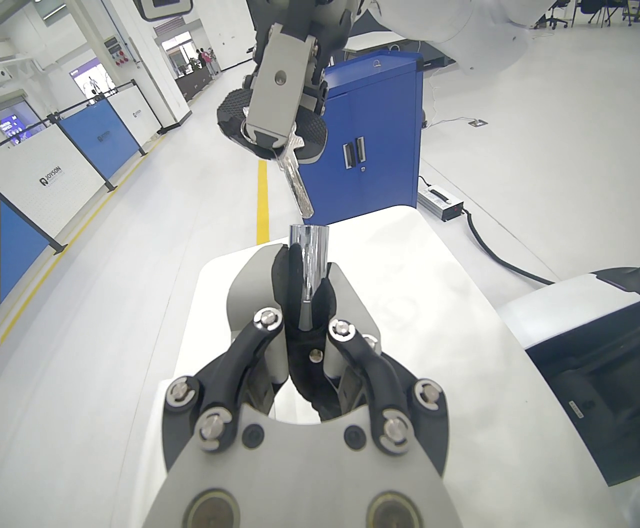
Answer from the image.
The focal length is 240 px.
In this photo, of the surface at column 376, row 126 and the surface at column 300, row 344, the more distant one is the surface at column 376, row 126.
The depth at the surface at column 54, row 161 is 9ft.
Along the camera's viewing axis, the surface at column 405, row 223 is 2ft out.
When the surface at column 446, row 199 and the surface at column 140, row 170 are compared by camera distance, the farther is the surface at column 140, row 170.
The distance from the surface at column 81, row 168 to the surface at column 140, row 170 is 3ft.
